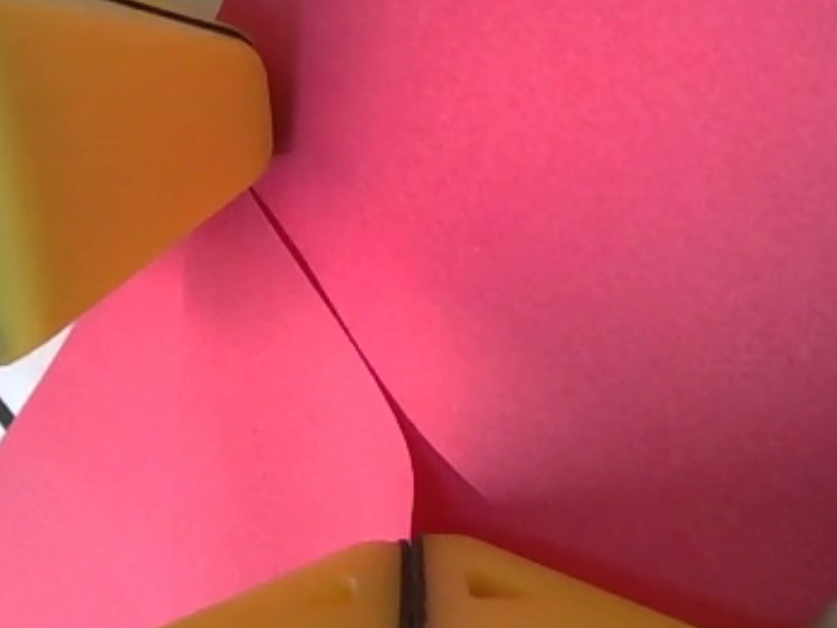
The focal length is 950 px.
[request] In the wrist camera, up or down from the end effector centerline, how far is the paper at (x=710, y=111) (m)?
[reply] In the tool frame, the paper at (x=710, y=111)'s up/down displacement from the approach line is 0.047m up.
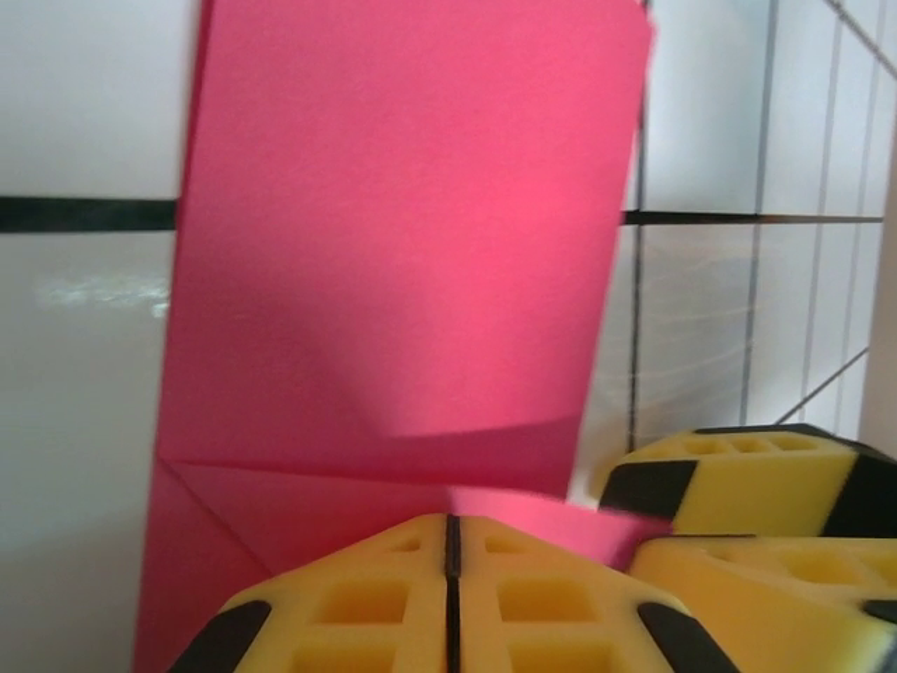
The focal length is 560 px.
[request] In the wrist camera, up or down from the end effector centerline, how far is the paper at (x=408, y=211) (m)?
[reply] In the tool frame, the paper at (x=408, y=211)'s up/down displacement from the approach line is 0.050m up.
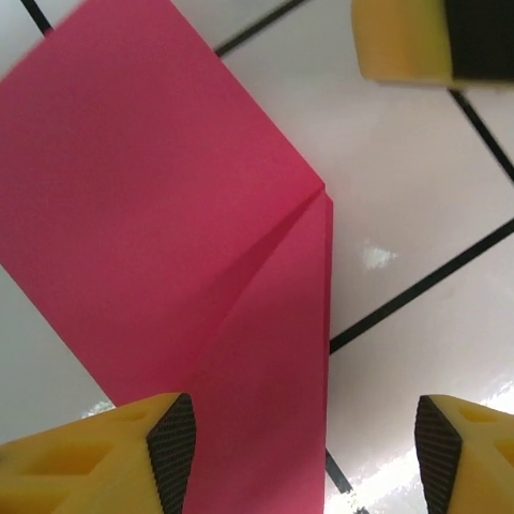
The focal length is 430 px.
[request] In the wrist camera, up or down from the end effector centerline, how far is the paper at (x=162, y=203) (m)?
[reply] In the tool frame, the paper at (x=162, y=203)'s up/down displacement from the approach line is 0.027m up.
